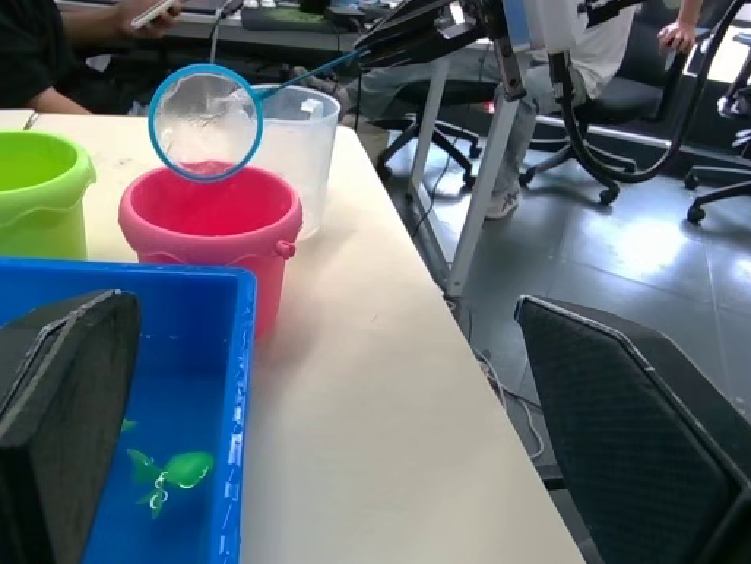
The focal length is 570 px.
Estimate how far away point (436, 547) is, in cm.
24.7
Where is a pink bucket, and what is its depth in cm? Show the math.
Position in the image: (241, 219)
Edges: (142, 175), (284, 266)
Apparent span = √((284 - 142)² + (266 - 175)²) = 169 px
Physical span ≈ 10.2 cm
Depth = focal length × physical span / apparent span = 570 × 10.2 / 169 = 34.4 cm
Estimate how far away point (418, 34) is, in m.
0.335
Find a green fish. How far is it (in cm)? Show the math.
Position in the image: (186, 469)
Edges: (173, 482), (204, 451)
Apparent span = √((204 - 173)² + (482 - 451)²) = 44 px
Physical span ≈ 2.0 cm
Depth = focal length × physical span / apparent span = 570 × 2.0 / 44 = 25.9 cm
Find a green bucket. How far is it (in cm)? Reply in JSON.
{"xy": [29, 206], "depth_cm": 32.3}
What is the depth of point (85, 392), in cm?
7.1
